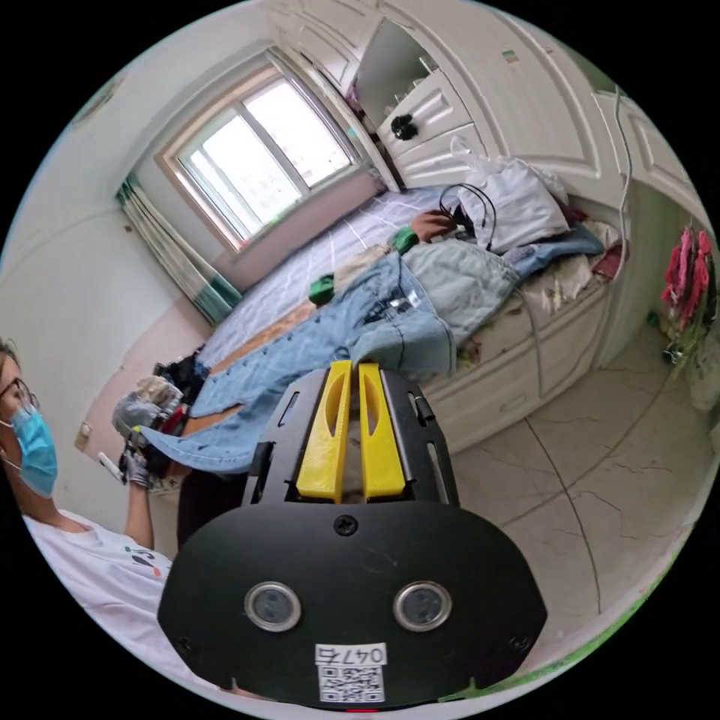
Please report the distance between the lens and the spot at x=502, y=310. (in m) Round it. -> 0.4
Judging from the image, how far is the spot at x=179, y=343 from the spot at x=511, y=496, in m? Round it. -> 3.0
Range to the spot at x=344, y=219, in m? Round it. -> 2.1
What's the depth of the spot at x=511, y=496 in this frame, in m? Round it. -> 0.6
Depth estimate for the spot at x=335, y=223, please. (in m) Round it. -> 2.1
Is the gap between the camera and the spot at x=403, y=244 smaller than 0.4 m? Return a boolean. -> false
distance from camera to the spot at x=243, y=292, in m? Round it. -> 2.4
